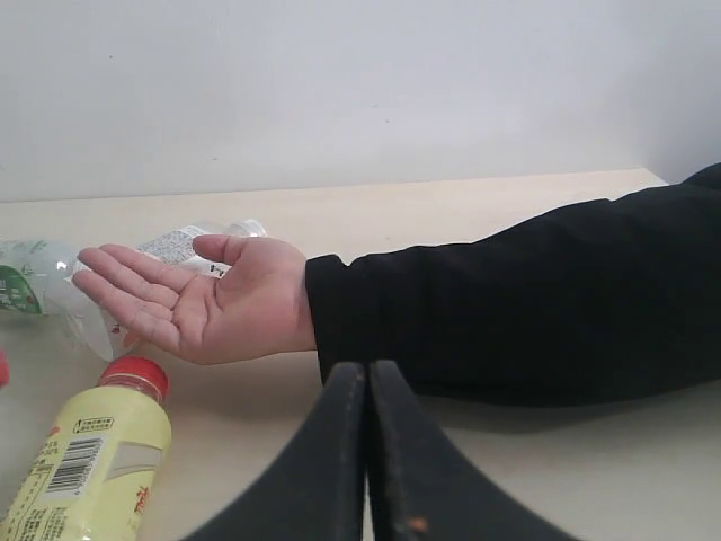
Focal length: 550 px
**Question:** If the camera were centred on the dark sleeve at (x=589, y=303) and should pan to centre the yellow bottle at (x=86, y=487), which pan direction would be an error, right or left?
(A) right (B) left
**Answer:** A

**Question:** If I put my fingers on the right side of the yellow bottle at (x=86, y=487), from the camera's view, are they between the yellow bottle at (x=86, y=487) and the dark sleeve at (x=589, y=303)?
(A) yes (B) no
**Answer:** A

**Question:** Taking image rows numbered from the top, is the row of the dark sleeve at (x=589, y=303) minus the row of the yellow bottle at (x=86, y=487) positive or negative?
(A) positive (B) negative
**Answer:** B

